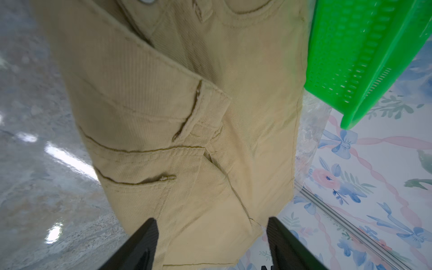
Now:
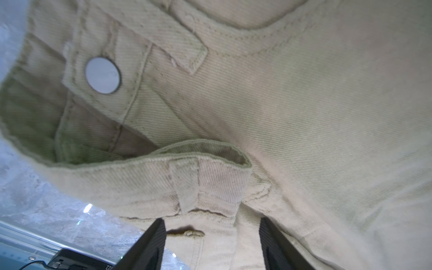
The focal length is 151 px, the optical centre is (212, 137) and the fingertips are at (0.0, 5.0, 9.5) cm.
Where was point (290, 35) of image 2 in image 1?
[246, 25]
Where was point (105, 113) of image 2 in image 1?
[135, 19]
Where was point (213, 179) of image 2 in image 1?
[214, 107]
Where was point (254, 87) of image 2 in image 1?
[228, 48]
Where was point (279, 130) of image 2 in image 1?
[233, 82]
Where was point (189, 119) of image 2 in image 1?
[188, 58]
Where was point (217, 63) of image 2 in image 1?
[215, 22]
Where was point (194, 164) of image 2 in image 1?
[211, 89]
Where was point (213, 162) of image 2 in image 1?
[218, 91]
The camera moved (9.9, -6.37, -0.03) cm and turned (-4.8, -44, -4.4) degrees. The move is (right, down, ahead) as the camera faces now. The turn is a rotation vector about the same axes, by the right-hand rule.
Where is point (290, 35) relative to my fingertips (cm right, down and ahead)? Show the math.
Match in image 1: (246, 25)
Lens distortion: small
Corrected for the turn = (246, 25) rotated by (4.8, 44, 4.4) degrees = (488, -101)
Shift in x = 488 − 290 = 198 px
Pixels from centre = 488 − 212 = 276 px
Depth = (focal length × move right − pixels from centre × move ahead) ÷ shift = (151 × 9.9 − 276 × (-0.03)) ÷ 198 = (1494.9 − (-8.28)) ÷ 198 = 1503.18 ÷ 198 = 7.6 cm
Right of the camera ≈ 3.9 cm
Down from the camera ≈ -4.8 cm
Offset = (right, down, depth) − fingertips = (3.9, -4.8, 7.6) − (0.0, 5.0, 9.5) = (3.9, -9.8, -1.9) cm
Would closing now pinch that exact spot? no
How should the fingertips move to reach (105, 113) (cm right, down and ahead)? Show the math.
Match in image 1: (135, 19)
Lens distortion: small
Corrected for the turn = (135, 19) rotated by (4.8, 44, 4.4) degrees = (267, 3)
Shift in x = 267 − 105 = 162 px
Pixels from centre = 267 − 212 = 55 px
Depth = (focal length × move right − pixels from centre × move ahead) ÷ shift = (151 × 9.9 − 55 × (-0.03)) ÷ 162 = (1494.9 − (-1.65)) ÷ 162 = 1496.55 ÷ 162 = 9.2 cm
Right of the camera = (x − centre x) × depth ÷ focal length = (105 − 212) × 9.2 ÷ 151 = -6.5 cm
Down from the camera = (y − centre y) × depth ÷ focal length = (113 − 137) × 9.2 ÷ 151 = -1.5 cm
Offset = (right, down, depth) − fingertips = (-6.5, -1.5, 9.2) − (0.0, 5.0, 9.5) = (-6.5, -6.5, -0.3) cm
Would closing now pinch that exact spot? no
